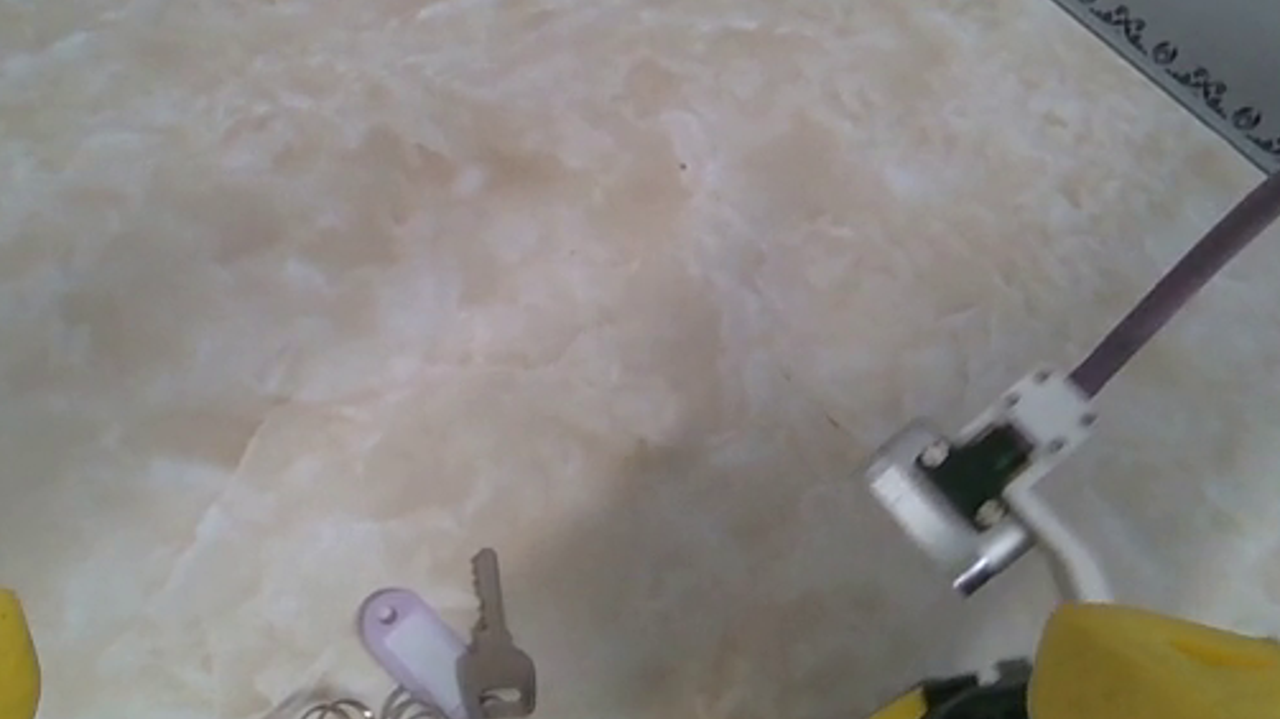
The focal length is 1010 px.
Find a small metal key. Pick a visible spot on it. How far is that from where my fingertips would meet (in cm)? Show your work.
Where the fingertips would meet: pixel (534, 647), depth ≈ 9.4 cm
Small metal key: pixel (495, 669), depth ≈ 31.6 cm
Ahead = object depth - fingertip depth = 31.6 - 9.4 = 22.2 cm
Right of the fingertips ≈ -1.0 cm
Down from the fingertips ≈ 8.8 cm
Total distance = √(ahead² + right² + down²) = √(22.2² + (-1.0)² + 8.8²) = 23.9 cm
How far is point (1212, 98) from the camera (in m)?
0.604
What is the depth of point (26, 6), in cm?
41.2
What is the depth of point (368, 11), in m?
0.448
